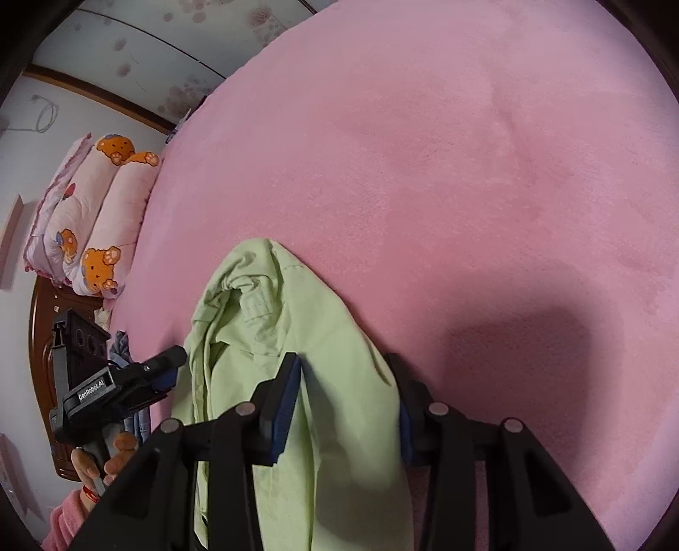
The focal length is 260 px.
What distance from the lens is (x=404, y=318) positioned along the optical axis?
117mm

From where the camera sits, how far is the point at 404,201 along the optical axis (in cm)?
13.2

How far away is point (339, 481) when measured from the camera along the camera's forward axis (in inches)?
3.32

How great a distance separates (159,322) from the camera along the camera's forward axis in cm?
34.1

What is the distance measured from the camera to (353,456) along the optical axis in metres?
0.087

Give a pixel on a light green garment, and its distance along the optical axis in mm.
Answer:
(272, 338), 147 mm

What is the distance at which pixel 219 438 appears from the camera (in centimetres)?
6.2

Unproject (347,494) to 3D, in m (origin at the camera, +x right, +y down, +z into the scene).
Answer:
(0.002, 0.081, 0.080)

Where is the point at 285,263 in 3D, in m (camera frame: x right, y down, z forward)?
(-0.033, -0.016, 0.150)

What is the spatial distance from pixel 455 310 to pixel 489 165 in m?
0.077

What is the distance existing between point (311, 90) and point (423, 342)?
0.295 meters

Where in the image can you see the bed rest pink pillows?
[85,212]

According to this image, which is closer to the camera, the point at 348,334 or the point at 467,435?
the point at 467,435

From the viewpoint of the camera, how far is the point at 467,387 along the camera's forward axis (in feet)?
0.306

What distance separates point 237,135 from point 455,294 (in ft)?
1.300

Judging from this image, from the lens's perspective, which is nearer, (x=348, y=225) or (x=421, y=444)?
(x=421, y=444)

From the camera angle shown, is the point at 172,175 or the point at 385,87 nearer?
the point at 385,87

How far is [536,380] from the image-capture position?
3.04 inches

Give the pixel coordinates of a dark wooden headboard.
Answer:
[43, 338]

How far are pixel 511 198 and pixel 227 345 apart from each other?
0.626 feet
